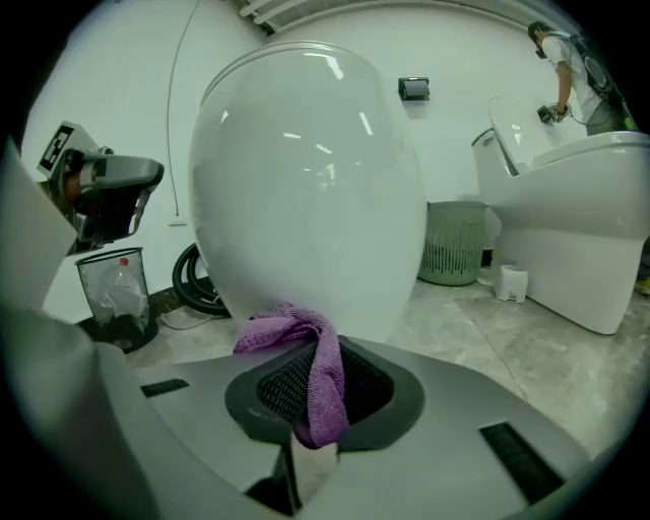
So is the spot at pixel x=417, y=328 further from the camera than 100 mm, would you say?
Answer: yep
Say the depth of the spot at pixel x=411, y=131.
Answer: 650 mm
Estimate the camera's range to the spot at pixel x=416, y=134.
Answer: 648 mm
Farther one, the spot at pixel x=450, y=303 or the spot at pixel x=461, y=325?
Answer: the spot at pixel x=450, y=303
